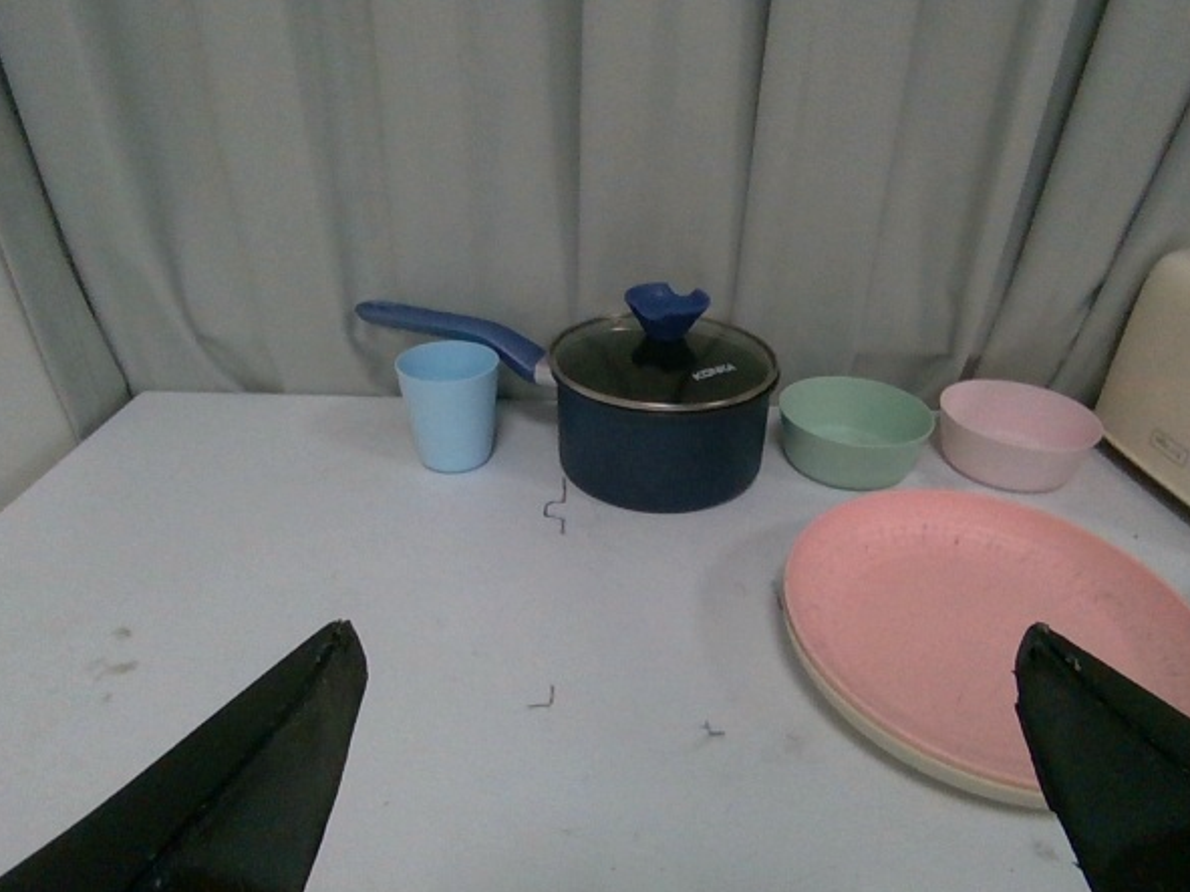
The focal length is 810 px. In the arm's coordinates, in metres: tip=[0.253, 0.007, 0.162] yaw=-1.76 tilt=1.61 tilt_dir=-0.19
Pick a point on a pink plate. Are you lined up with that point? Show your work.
Pink plate: pixel (915, 588)
Going straight down, the gripper lands: below the picture
Error right in the picture: about 0.198 m
Error up in the picture: about 0.327 m
Picture right, in the arm's axes = (cos(yaw), sin(yaw)) = (cos(-1.76), sin(-1.76)) = (-0.188, -0.982)
Picture up, in the arm's axes = (-sin(yaw), cos(yaw)) = (0.982, -0.188)
Move = error right * picture right + error up * picture up = 0.198 * (-0.188, -0.982) + 0.327 * (0.982, -0.188) = (0.284, -0.256) m
Target = tip + move = (0.253, 0.007) + (0.284, -0.256) = (0.537, -0.249) m
Distance to move = sqrt(0.284^2 + (-0.256)^2) = 0.382 m
Lined up (within 0.02 m)? 0.382 >= 0.02, so no
